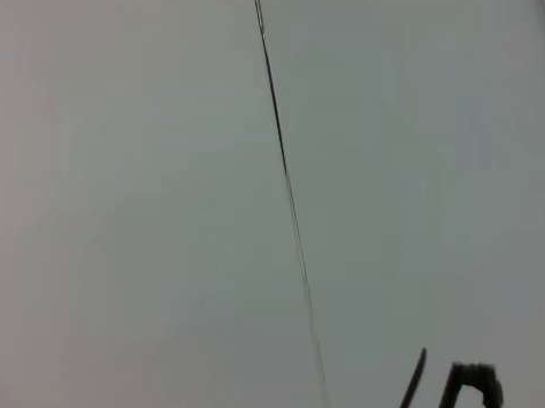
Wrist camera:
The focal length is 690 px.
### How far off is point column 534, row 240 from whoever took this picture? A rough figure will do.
0.79 m

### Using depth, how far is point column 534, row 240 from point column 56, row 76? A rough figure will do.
0.62 m

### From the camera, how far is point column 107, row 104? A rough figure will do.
0.89 m

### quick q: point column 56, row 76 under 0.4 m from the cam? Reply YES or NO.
NO

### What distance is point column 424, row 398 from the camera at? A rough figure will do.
0.75 m

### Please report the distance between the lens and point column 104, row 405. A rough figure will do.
0.79 m

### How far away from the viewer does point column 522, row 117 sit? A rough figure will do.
0.83 m

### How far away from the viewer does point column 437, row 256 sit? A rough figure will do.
0.79 m

